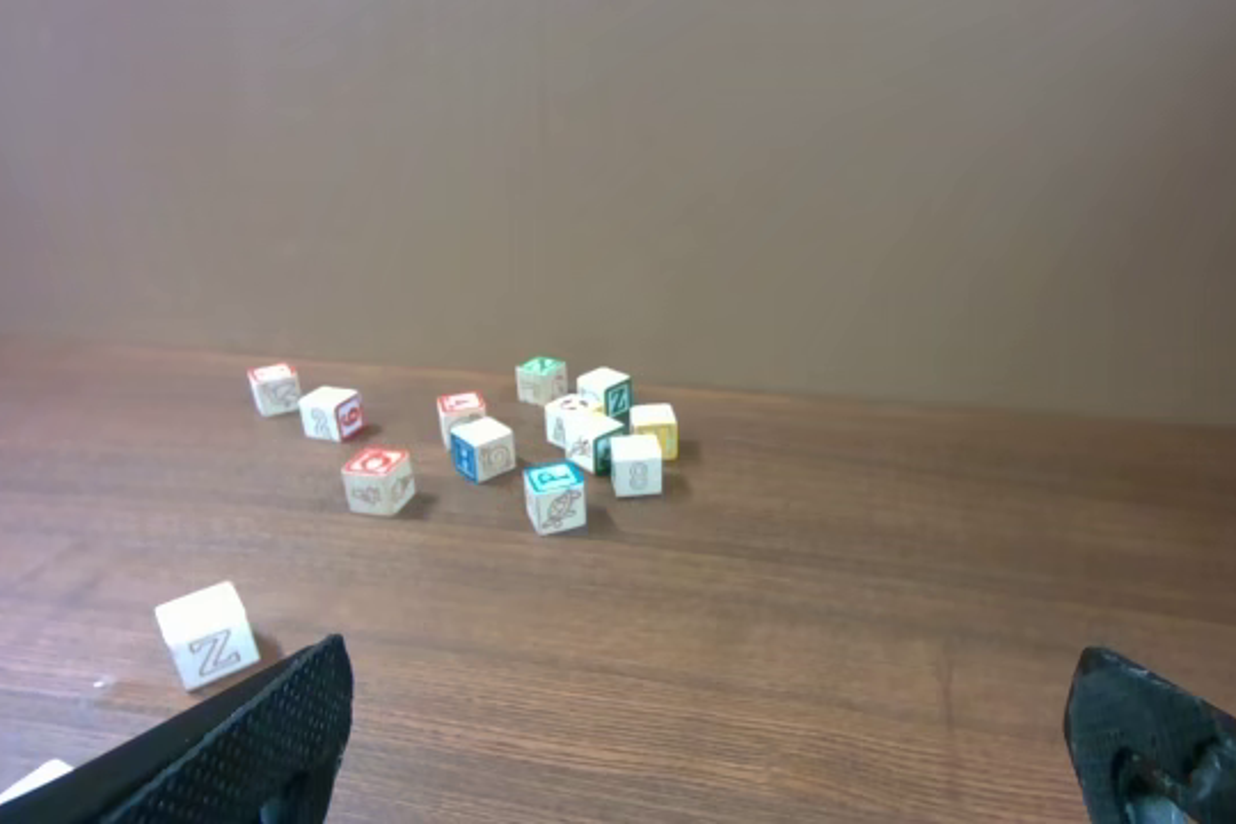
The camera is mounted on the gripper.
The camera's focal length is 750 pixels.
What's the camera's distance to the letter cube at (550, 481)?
It's 43.1 centimetres away.
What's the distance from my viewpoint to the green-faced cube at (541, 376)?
The depth is 58.9 centimetres.
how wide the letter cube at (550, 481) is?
About 3.2 centimetres, judging by the image.
